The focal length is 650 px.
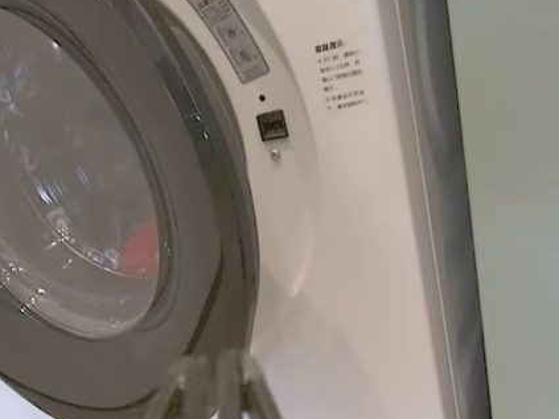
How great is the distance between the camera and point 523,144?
45.7 cm

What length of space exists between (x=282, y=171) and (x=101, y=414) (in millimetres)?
309

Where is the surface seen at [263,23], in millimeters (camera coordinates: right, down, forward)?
(-12, -131, 469)

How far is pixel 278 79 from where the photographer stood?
495mm

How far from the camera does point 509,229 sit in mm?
484

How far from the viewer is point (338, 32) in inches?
17.81

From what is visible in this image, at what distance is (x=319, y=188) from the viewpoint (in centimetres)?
51.7

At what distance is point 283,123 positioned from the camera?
19.99 inches

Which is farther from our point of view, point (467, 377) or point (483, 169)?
point (467, 377)

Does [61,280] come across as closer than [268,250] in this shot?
No

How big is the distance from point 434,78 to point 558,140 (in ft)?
0.30

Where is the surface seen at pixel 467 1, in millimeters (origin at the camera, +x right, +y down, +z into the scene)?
(117, -130, 431)

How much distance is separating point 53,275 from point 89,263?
46 millimetres

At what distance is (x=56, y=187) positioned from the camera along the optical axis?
0.62 metres

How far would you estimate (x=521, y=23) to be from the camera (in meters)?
0.43

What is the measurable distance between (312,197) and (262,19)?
14.1 centimetres

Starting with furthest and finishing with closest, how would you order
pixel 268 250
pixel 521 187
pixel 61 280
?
pixel 61 280 → pixel 268 250 → pixel 521 187
